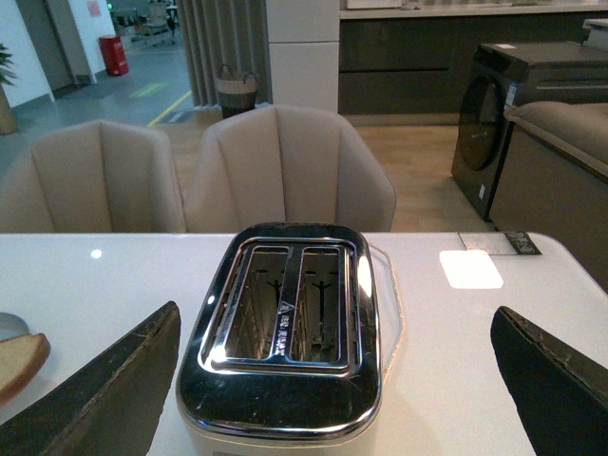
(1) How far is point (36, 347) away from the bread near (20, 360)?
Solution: about 2.0 cm
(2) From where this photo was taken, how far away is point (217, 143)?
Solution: about 85.9 cm
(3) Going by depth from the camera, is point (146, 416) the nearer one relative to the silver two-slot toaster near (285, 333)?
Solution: yes
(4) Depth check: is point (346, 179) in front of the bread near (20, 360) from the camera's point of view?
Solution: no
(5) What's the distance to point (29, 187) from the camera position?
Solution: about 87.0 cm
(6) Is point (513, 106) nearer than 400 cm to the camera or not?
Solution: yes
